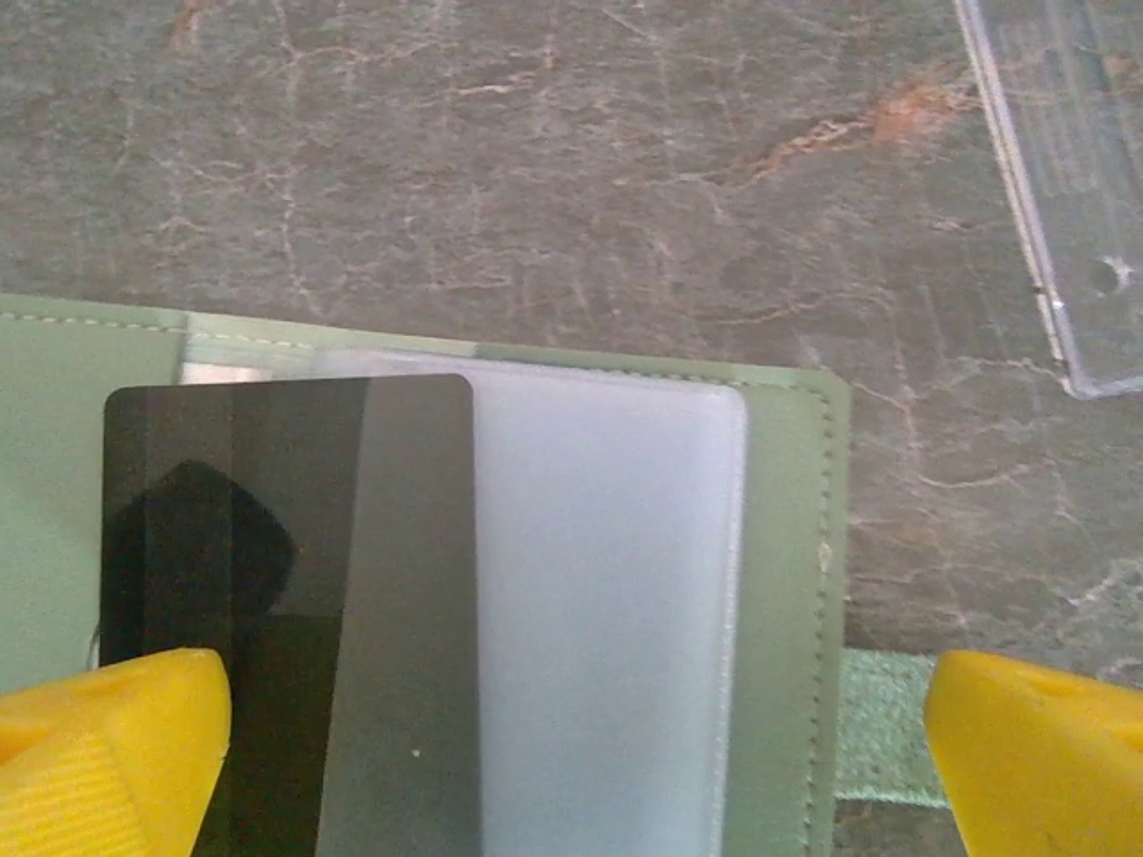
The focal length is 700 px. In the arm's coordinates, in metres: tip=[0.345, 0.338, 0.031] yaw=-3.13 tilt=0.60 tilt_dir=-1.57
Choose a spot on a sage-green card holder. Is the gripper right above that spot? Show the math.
Sage-green card holder: pixel (68, 352)
Where the gripper would land: (581, 681)
Offset right in the picture ≈ -0.080 m
Offset up in the picture ≈ 0.048 m
Picture right, in the arm's axes = (cos(yaw), sin(yaw)) = (cos(-3.13), sin(-3.13)) = (-1.000, -0.012)
Picture up, in the arm's axes = (-sin(yaw), cos(yaw)) = (0.012, -1.000)
Move = offset right × picture right + offset up × picture up = -0.080 × (-1.000, -0.012) + 0.048 × (0.012, -1.000) = (0.081, -0.047) m
New position = tip + move = (0.345, 0.338) + (0.081, -0.047) = (0.426, 0.291) m
Distance to move = √(0.081² + (-0.047)²) = 0.094 m
Lined up (within 0.02 m)? 0.094 ≥ 0.02, so no
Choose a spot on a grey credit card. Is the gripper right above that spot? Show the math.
Grey credit card: pixel (292, 518)
Where the gripper would land: (581, 681)
Offset right in the picture ≈ -0.041 m
Offset up in the picture ≈ 0.022 m
Picture right, in the arm's axes = (cos(yaw), sin(yaw)) = (cos(-3.13), sin(-3.13)) = (-1.000, -0.012)
Picture up, in the arm's axes = (-sin(yaw), cos(yaw)) = (0.012, -1.000)
Move = offset right × picture right + offset up × picture up = -0.041 × (-1.000, -0.012) + 0.022 × (0.012, -1.000) = (0.041, -0.022) m
New position = tip + move = (0.345, 0.338) + (0.041, -0.022) = (0.386, 0.316) m
Distance to move = √(0.041² + (-0.022)²) = 0.047 m
Lined up (within 0.02 m)? 0.047 ≥ 0.02, so no
